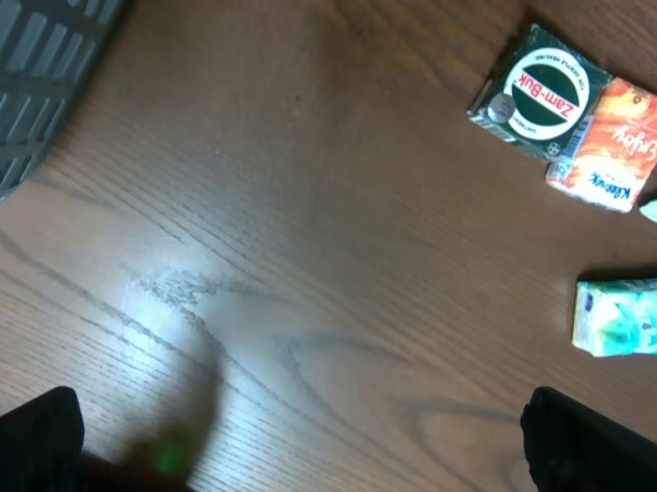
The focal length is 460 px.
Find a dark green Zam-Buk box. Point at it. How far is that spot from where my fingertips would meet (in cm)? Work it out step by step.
Where the fingertips would meet: at (293, 415), depth ~ 9.5 cm
Dark green Zam-Buk box: at (535, 103), depth ~ 28.8 cm
Forward = object depth - fingertip depth = 28.8 - 9.5 = 19.3 cm
Right of the fingertips ~ 15.1 cm
Down from the fingertips ~ -13.0 cm
Total distance = sqrt(forward**2 + right**2 + down**2) = sqrt(19.3**2 + 15.1**2 + (-13.0)**2) = 27.7 cm
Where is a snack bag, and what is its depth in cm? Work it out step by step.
Location: (600, 173)
Edges: (583, 127), (654, 168)
Apparent size = sqrt((654 - 583)**2 + (168 - 127)**2) = 82 px
Actual size ~ 5.3 cm
Depth = focal length * actual size / apparent size = 460 * 5.3 / 82 = 29.7 cm
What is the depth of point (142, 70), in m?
0.30
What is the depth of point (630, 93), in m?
0.28
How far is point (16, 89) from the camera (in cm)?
21.3
